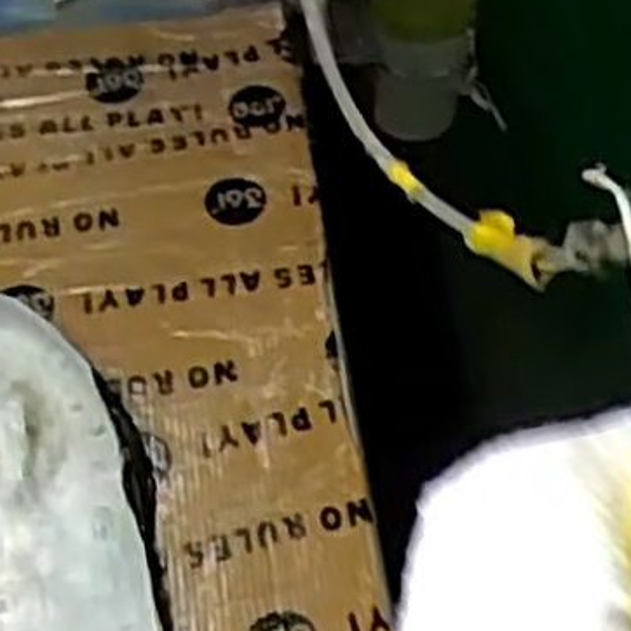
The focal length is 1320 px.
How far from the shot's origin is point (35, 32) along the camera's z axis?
2.729 feet

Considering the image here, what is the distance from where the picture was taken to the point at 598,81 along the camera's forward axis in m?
1.384

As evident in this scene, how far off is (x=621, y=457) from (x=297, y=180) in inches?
21.04

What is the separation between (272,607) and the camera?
61.4cm

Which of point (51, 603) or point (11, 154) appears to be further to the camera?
point (11, 154)

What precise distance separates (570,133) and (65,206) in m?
0.778

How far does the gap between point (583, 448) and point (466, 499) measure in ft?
0.083

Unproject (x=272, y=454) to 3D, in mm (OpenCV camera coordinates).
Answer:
(-21, 69, 658)

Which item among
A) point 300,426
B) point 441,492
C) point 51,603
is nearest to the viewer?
point 441,492

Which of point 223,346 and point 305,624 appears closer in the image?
point 305,624

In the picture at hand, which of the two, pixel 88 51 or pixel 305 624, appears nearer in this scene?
pixel 305 624

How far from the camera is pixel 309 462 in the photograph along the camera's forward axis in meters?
0.654

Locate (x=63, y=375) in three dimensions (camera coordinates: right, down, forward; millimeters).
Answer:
(-123, 29, 645)

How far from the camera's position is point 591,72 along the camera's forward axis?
137.2cm

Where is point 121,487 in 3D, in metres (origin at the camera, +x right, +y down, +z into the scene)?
(-0.090, 0.080, 0.614)

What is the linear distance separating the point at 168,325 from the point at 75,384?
0.075 metres

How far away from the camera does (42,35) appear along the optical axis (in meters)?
0.826

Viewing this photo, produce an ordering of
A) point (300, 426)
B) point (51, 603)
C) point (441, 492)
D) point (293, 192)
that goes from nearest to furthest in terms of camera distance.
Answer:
point (441, 492)
point (51, 603)
point (300, 426)
point (293, 192)

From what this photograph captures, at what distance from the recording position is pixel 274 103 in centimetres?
79.0

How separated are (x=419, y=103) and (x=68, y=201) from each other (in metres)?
0.339

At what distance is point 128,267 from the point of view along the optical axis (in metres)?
0.719

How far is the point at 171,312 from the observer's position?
708mm

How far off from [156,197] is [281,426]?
16.7cm
